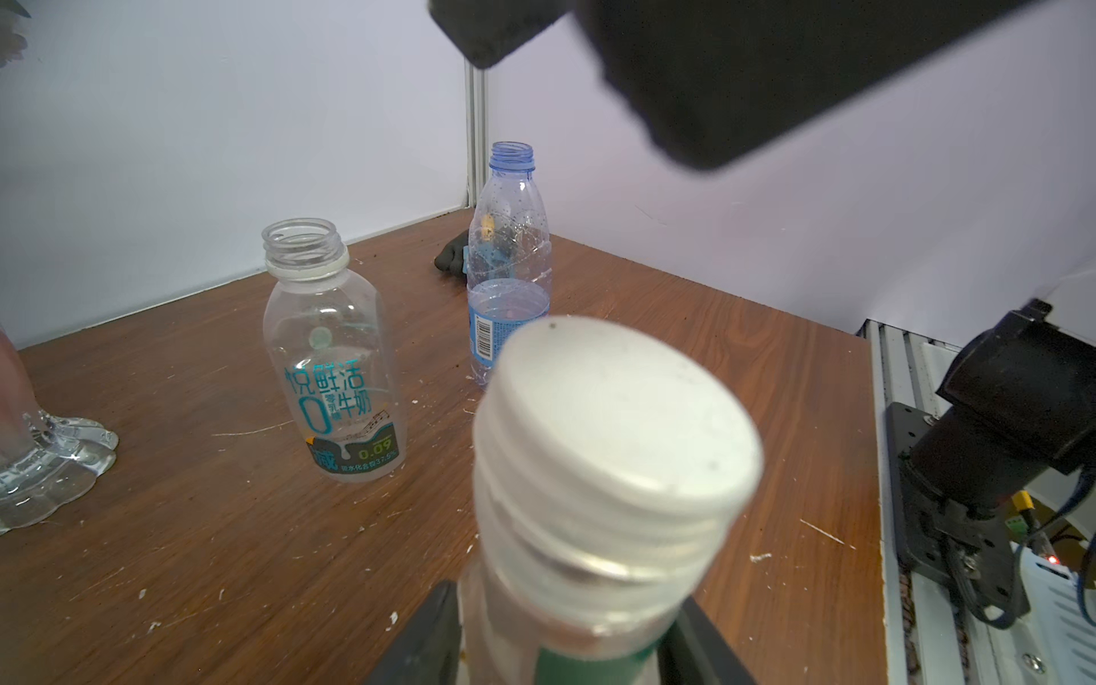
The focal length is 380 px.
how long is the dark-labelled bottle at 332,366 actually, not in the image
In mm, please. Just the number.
162
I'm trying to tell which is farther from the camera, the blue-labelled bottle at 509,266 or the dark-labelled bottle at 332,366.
blue-labelled bottle
